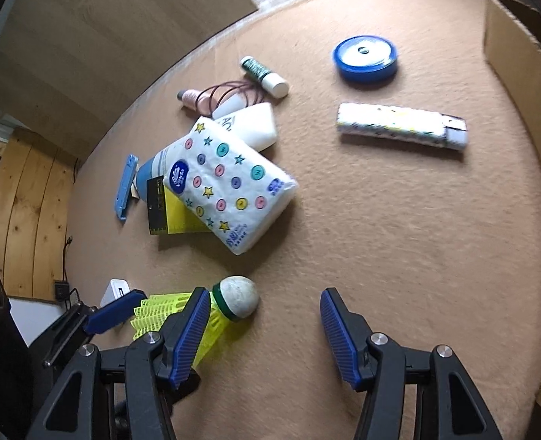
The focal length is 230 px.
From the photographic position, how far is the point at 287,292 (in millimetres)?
129

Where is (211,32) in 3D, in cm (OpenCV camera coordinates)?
(-8.4, -28.1, 25.6)

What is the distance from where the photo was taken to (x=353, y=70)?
0.408 feet

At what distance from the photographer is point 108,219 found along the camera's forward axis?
0.272 metres

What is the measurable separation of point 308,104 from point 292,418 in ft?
0.688

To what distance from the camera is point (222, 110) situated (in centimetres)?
17.5

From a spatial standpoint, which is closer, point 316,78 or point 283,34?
point 316,78

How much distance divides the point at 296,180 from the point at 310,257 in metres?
0.048

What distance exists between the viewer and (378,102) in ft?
0.407

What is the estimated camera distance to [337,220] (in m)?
0.124

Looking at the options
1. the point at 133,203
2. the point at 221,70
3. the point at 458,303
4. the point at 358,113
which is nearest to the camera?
the point at 458,303

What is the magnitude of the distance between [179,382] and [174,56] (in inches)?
15.97

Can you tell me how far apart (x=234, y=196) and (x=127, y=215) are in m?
0.192

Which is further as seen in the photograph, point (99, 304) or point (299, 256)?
point (99, 304)

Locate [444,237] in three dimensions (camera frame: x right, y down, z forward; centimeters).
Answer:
(8.7, 0.8, 9.3)

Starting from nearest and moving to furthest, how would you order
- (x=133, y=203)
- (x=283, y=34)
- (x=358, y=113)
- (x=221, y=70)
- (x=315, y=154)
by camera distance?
(x=358, y=113) < (x=315, y=154) < (x=283, y=34) < (x=221, y=70) < (x=133, y=203)

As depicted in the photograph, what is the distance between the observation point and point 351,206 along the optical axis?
121 mm

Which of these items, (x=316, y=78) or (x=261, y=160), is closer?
(x=261, y=160)

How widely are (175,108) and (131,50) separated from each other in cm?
17.7

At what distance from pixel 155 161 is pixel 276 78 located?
0.392ft

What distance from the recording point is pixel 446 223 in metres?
0.094

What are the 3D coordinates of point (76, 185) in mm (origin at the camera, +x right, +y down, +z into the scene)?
(-504, -97, 449)

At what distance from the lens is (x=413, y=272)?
0.098 m
